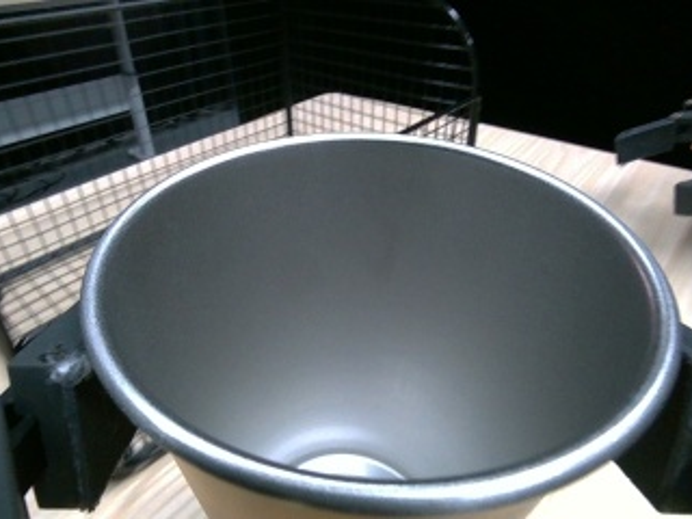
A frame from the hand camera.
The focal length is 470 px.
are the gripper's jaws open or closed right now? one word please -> open
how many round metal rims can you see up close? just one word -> one
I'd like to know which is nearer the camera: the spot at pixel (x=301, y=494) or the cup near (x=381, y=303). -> The spot at pixel (x=301, y=494) is nearer the lens.
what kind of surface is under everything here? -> it's a light tabletop with a wood-grain look.
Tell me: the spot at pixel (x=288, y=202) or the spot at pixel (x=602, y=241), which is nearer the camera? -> The nearer one is the spot at pixel (x=602, y=241).
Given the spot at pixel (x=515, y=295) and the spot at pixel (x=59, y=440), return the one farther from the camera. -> It's the spot at pixel (x=515, y=295).
